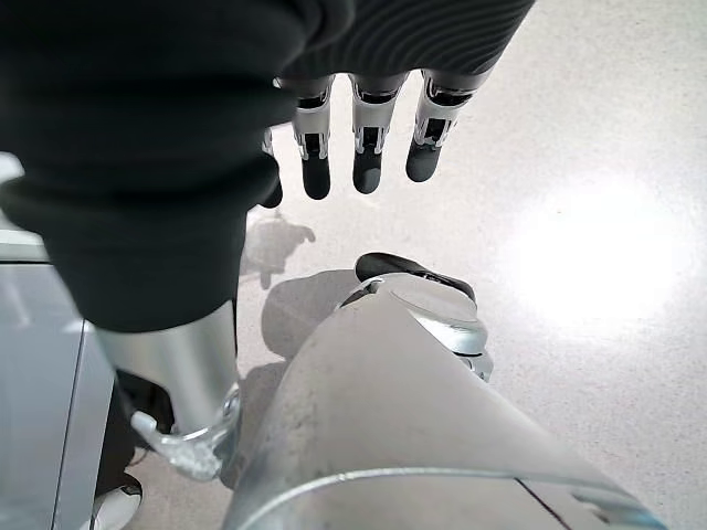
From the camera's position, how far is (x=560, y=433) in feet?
1.773

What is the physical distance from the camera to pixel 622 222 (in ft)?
1.681

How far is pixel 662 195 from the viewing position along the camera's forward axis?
19.61 inches

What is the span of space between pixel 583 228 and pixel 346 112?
447 millimetres

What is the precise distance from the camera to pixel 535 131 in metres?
0.539

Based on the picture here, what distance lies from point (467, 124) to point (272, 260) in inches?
16.96

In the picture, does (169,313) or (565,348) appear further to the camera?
(565,348)

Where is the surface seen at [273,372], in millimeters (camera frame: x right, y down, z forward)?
(-152, 213, 694)

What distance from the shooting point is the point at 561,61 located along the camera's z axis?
0.524m

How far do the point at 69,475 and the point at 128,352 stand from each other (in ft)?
2.351

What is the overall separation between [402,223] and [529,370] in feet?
1.037

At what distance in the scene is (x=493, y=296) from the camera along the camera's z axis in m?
0.560

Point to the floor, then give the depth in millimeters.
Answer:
[619, 166], 510 millimeters

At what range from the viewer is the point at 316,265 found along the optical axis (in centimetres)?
65.3

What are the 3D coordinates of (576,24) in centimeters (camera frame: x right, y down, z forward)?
(34.7, -37.2, 51.5)

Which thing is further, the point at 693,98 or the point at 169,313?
the point at 693,98

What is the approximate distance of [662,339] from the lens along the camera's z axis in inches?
19.85
